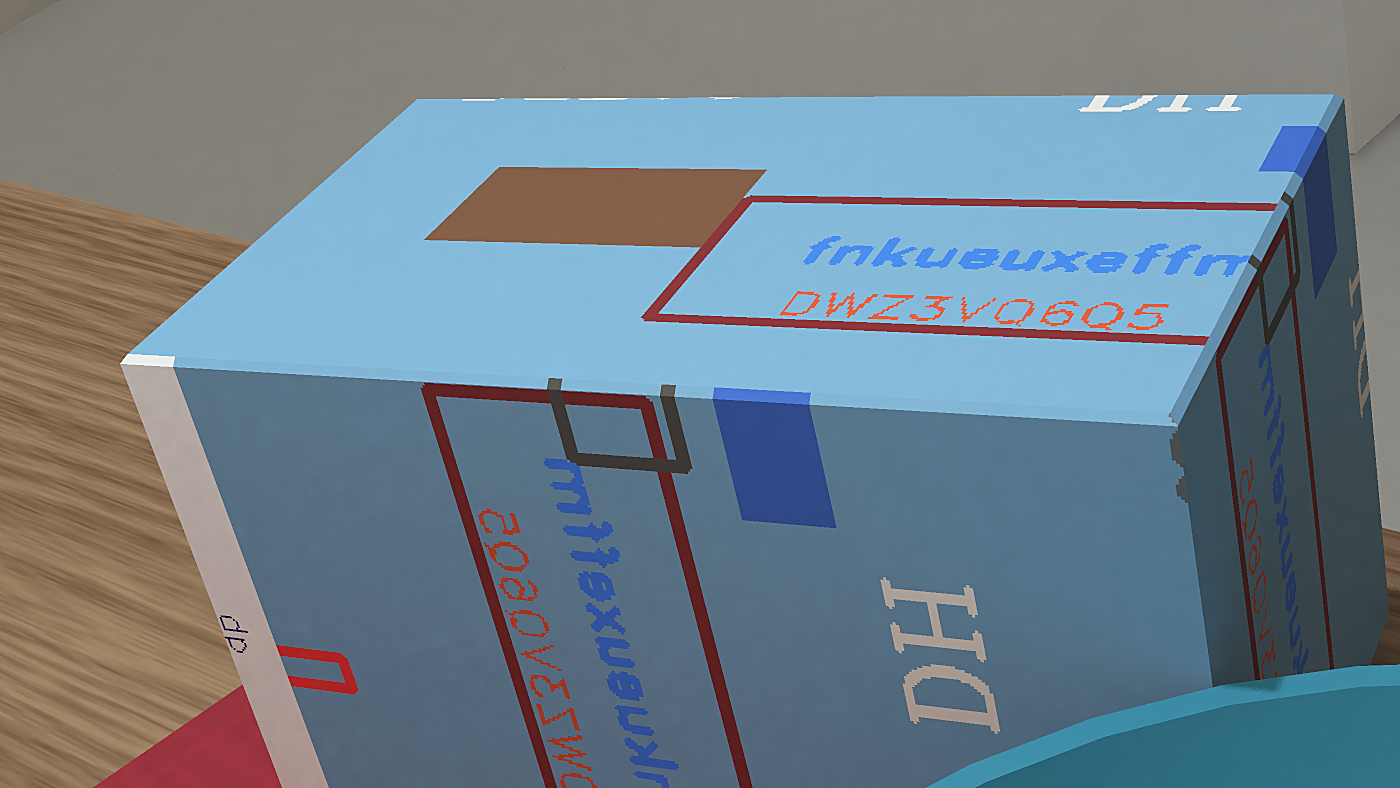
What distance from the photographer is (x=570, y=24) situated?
9.584 feet

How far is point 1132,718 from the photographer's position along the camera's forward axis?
8.72 inches

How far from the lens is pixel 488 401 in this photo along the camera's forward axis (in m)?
0.243

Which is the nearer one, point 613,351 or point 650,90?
point 613,351

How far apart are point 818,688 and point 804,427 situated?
3.2cm

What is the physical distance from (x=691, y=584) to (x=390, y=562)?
37mm

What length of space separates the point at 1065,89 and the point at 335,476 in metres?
2.269

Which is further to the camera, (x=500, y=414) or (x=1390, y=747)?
(x=500, y=414)

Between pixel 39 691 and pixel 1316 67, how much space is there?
198.4 centimetres

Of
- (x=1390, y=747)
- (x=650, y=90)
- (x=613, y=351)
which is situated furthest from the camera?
(x=650, y=90)

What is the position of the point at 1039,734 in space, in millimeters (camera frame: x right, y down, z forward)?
(33, 33, 236)

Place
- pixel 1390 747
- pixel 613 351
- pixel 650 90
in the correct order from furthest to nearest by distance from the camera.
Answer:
1. pixel 650 90
2. pixel 613 351
3. pixel 1390 747

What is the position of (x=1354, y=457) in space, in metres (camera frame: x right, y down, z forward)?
(0.072, 0.007, 0.269)

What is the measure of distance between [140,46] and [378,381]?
3051 millimetres

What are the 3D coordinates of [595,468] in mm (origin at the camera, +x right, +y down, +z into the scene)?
(-10, 7, 242)

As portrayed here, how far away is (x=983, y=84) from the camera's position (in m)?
2.521

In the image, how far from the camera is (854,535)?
232 millimetres

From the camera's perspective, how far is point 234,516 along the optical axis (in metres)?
0.270

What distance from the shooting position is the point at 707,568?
24.3cm

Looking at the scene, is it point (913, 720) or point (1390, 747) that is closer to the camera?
point (1390, 747)

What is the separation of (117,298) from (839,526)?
0.830 feet

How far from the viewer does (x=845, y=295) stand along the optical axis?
241 mm

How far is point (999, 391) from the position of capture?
0.219 meters
